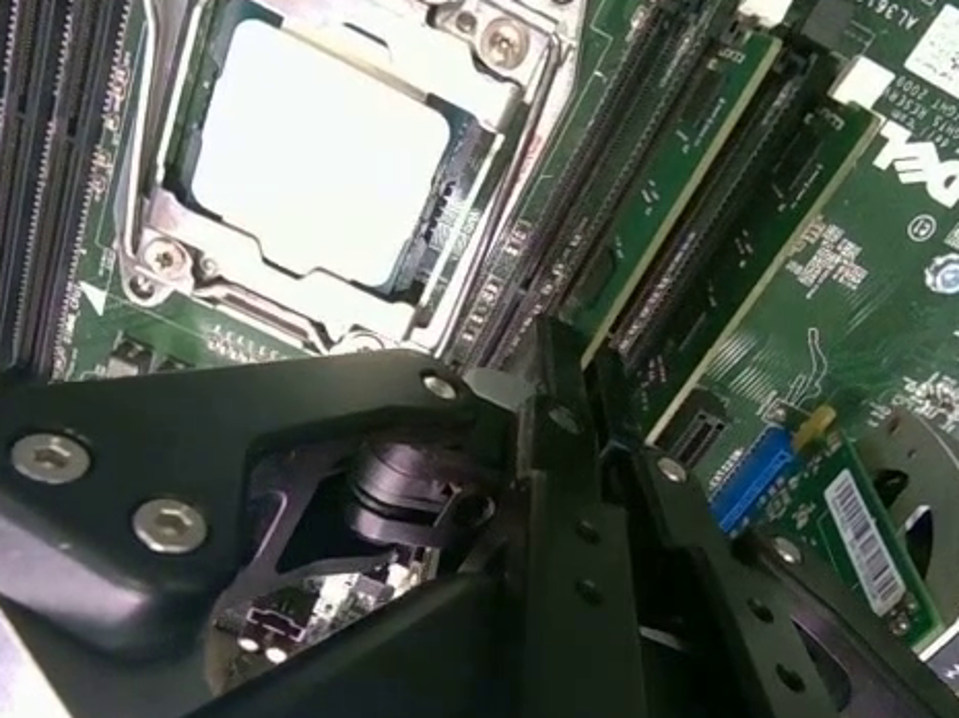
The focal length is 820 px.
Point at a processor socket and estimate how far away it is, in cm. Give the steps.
Location: (366, 95)
Opposite edges: (168, 90), (529, 175)
Apparent span = √((529 - 168)² + (175 - 90)²) = 371 px
Actual span ≈ 7.1 cm
Depth = focal length × actual span / apparent span = 820 × 7.1 / 371 = 15.7 cm
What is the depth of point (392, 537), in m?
0.109
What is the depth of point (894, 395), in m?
0.178
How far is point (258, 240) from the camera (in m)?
0.168
